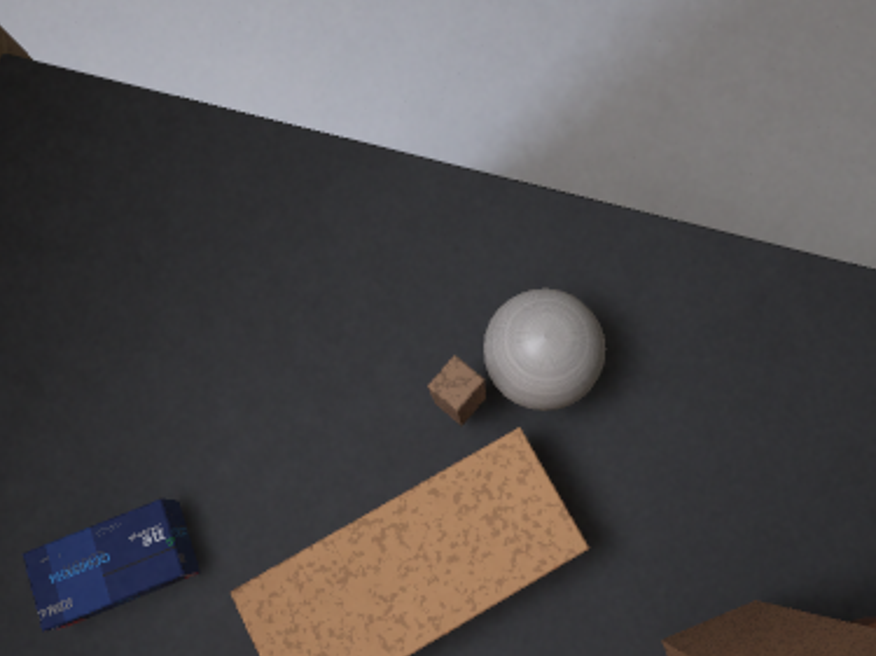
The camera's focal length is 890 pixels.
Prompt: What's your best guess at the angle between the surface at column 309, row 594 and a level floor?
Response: 0°

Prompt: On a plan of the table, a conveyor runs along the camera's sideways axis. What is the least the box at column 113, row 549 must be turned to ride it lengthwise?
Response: 21°

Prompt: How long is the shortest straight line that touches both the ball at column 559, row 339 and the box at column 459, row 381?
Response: 5 mm

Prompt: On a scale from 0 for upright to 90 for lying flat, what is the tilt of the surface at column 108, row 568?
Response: 90°

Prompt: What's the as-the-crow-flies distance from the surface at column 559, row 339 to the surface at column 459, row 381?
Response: 47 mm

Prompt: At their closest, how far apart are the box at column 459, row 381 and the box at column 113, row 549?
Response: 130 mm

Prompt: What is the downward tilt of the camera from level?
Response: 76°

